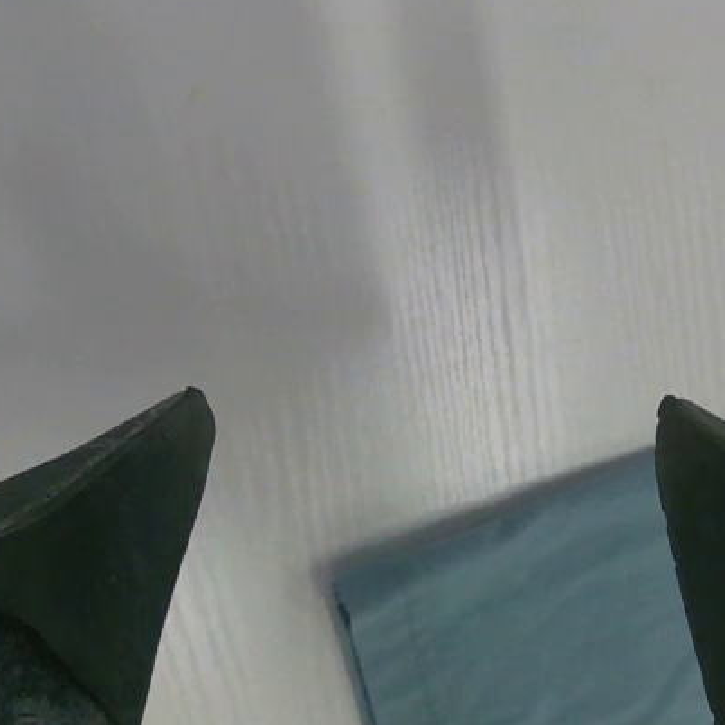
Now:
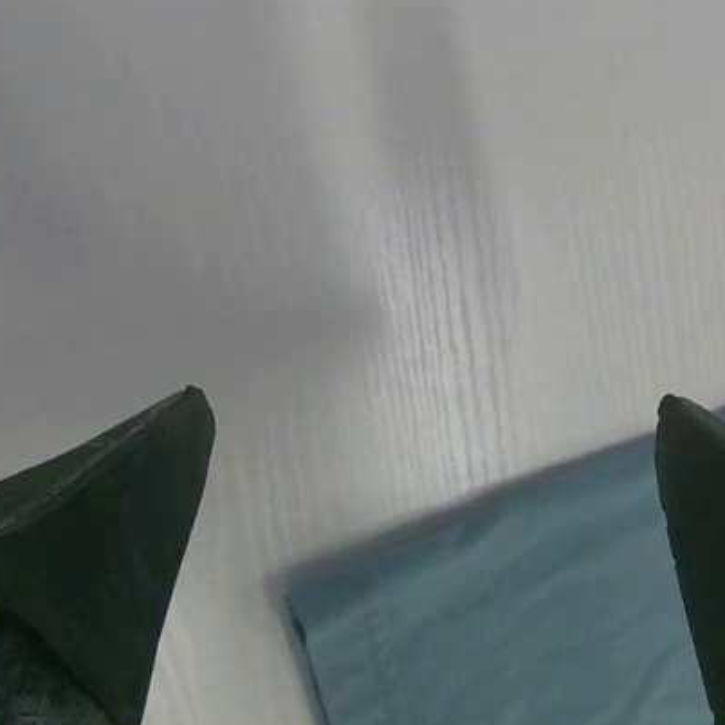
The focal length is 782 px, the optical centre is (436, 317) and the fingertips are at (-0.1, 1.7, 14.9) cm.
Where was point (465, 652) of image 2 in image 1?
[500, 642]
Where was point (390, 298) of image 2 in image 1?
[433, 303]
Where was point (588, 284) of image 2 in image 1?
[626, 291]
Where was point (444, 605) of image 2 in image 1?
[481, 596]
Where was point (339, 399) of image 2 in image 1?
[382, 397]
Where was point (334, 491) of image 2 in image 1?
[377, 485]
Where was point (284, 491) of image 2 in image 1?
[329, 483]
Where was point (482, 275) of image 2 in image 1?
[523, 282]
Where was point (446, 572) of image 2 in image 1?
[483, 566]
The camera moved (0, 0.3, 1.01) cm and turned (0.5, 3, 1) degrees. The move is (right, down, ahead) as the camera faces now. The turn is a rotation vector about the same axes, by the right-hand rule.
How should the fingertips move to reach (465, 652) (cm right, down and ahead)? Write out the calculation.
Same point in image 1: (500, 642)
Lens distortion: small
With the camera's turn undone = (500, 642) rotated by (-0.5, -3, -1) degrees = (465, 648)
Shift in y = 648 - 652 = -4 px, too small to triangulate
Estimated depth ~ 22.3 cm
Right of the camera = (x - centre x) * depth / focal length = (465 - 436) * 22.3 / 782 = 0.8 cm
Down from the camera = (y - centre y) * depth / focal length = (652 - 317) * 22.3 / 782 = 9.6 cm
Offset = (right, down, depth) - fingertips = (0.8, 9.6, 22.3) - (-0.1, 1.7, 14.9) = (0.9, 7.9, 7.4) cm
If I closed now, would that point be between the fingertips? no
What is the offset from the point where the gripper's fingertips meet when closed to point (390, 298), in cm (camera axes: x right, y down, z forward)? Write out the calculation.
Same point in image 1: (433, 303)
Lens distortion: small
With the camera's turn undone = (433, 303) rotated by (-0.5, -3, -1) degrees = (392, 310)
Shift in y = 310 - 298 = 12 px
Pixels from centre = 310 - 317 = -7 px
Depth = (focal length * move down - pixels from centre * move ahead) / shift = (782 * 0.3 - (-7) * 1.01) / 12 = (234.6 - (-7.07)) / 12 = 241.67 / 12 = 20.1 cm
Right of the camera = (x - centre x) * depth / focal length = (390 - 436) * 20.1 / 782 = -1.2 cm
Down from the camera = (y - centre y) * depth / focal length = (298 - 317) * 20.1 / 782 = -0.5 cm
Offset = (right, down, depth) - fingertips = (-1.2, -0.5, 20.1) - (-0.1, 1.7, 14.9) = (-1.1, -2.2, 5.2) cm
If I closed now, would that point be between the fingertips? no
